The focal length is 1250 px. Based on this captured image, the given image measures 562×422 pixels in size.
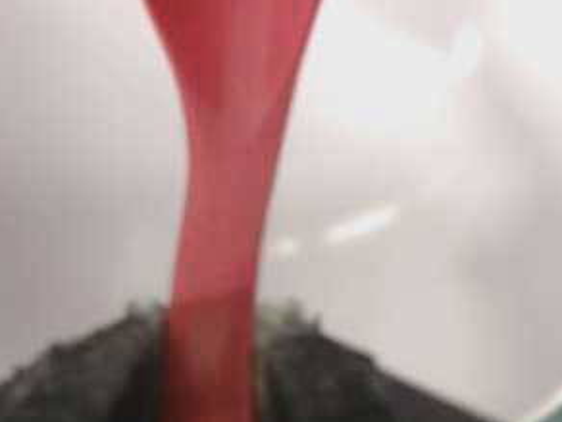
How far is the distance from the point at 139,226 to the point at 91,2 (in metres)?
0.042

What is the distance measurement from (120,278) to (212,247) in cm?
7.2

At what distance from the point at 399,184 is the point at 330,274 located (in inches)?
0.80

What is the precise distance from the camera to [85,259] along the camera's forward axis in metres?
0.227

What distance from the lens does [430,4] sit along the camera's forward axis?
22.1 centimetres

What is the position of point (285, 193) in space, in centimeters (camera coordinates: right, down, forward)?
(0.1, -0.3, 23.3)

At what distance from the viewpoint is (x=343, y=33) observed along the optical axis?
0.229 m

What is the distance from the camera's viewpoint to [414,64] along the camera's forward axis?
0.225 meters

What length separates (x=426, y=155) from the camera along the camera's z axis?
223mm

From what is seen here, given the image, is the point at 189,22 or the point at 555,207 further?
the point at 555,207

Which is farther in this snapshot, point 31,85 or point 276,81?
point 31,85

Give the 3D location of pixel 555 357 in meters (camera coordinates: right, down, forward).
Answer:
(0.041, 0.022, 0.188)

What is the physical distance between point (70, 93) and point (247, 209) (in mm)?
83

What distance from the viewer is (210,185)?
0.162 meters

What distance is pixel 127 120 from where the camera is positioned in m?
0.237

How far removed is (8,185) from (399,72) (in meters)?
0.073

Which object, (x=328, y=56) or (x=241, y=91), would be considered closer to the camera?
(x=241, y=91)

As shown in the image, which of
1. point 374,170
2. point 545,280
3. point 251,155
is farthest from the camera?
point 374,170

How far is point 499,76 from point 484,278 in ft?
0.113

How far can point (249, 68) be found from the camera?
0.537 ft

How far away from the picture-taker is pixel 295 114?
236mm

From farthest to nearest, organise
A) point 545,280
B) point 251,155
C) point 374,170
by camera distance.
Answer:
point 374,170
point 545,280
point 251,155

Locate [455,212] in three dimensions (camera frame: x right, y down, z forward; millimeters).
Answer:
(30, 0, 215)
